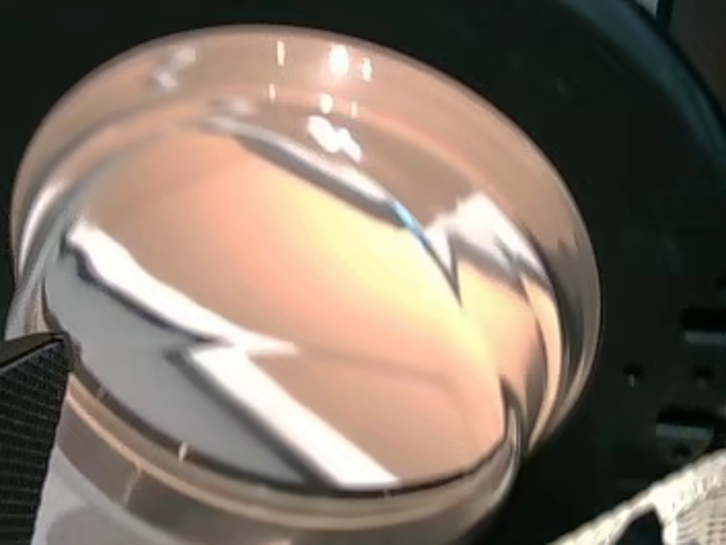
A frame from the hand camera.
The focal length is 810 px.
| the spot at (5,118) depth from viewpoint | 14.1 in |
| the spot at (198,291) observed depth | 13.4 in |
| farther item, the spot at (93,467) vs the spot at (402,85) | the spot at (93,467) |
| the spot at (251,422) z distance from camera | 14.7 in |
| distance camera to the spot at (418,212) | 12.7 in |
